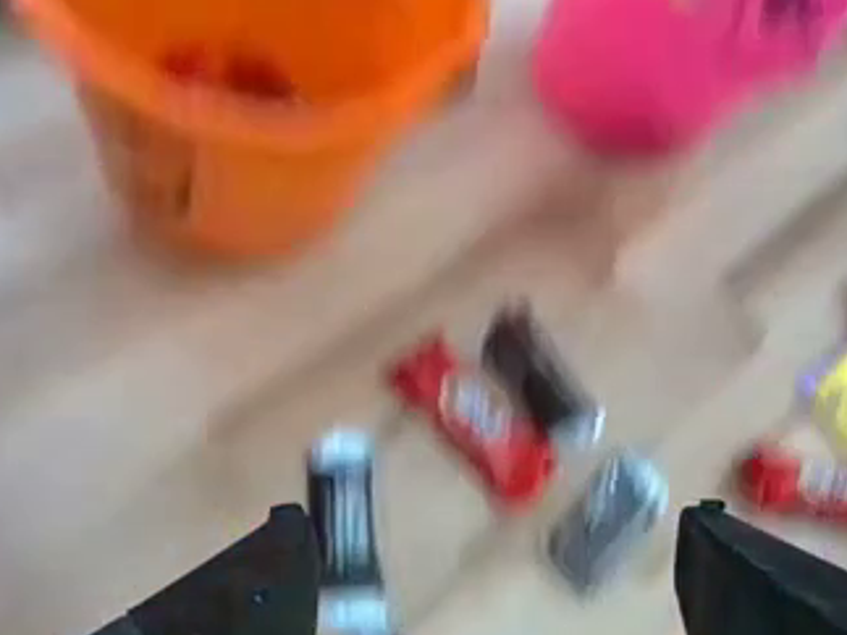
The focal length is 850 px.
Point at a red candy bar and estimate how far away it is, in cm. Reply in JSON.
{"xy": [444, 387], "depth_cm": 38.2}
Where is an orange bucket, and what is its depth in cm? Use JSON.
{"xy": [263, 35], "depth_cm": 39.2}
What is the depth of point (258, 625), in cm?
7.9
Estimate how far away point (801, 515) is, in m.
0.41
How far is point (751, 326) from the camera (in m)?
0.46
